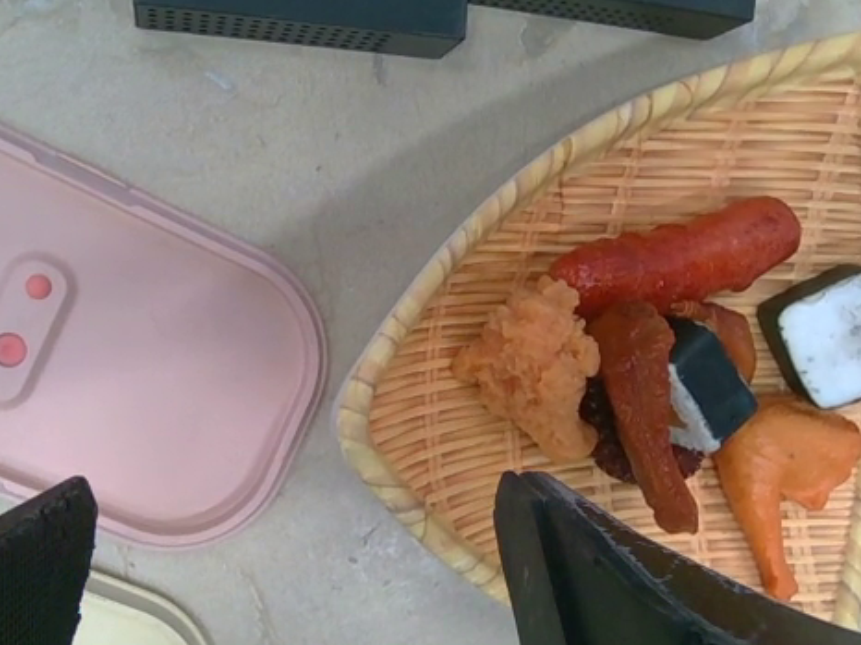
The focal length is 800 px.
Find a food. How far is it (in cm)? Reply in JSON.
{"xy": [680, 263], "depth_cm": 25.6}
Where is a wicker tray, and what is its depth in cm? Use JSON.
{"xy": [767, 126], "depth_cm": 27.0}
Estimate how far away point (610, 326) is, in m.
0.242
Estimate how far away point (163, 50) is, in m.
0.248
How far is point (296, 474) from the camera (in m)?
0.271
